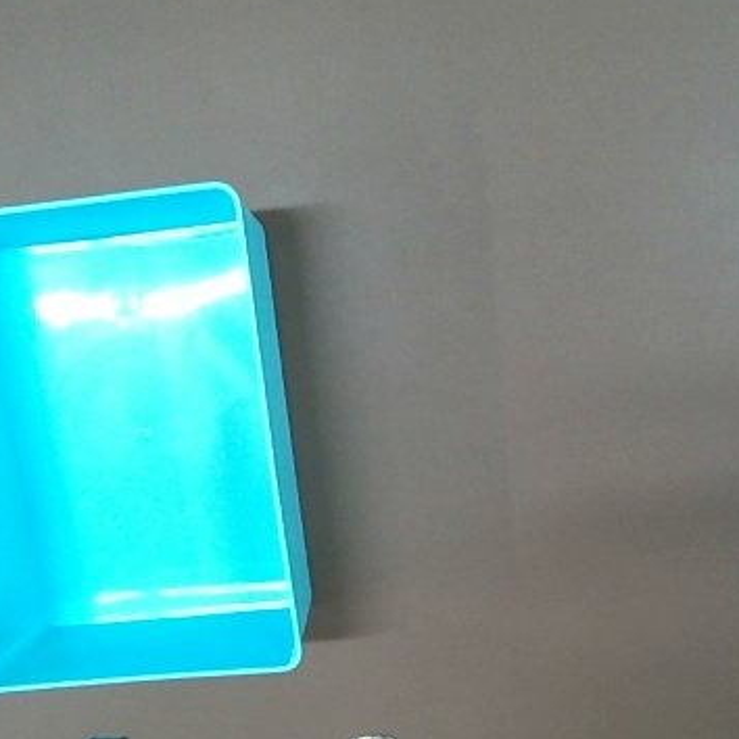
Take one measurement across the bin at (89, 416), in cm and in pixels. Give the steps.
True size ≈ 32.3 cm
Edge pixels: (61, 202), (125, 682)
Apparent size = √((125 − 61)² + (682 − 202)²) = 484 px
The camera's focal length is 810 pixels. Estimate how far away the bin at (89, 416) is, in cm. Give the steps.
Depth = focal length × true size / apparent size = 810 × 32.3 / 484 = 54.1 cm
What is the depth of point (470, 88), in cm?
57.1
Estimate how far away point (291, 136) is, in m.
0.582
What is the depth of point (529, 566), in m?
0.638
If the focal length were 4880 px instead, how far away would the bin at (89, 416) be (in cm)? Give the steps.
Depth = focal length × true size / apparent size = 4880 × 32.3 / 484 = 325.7 cm
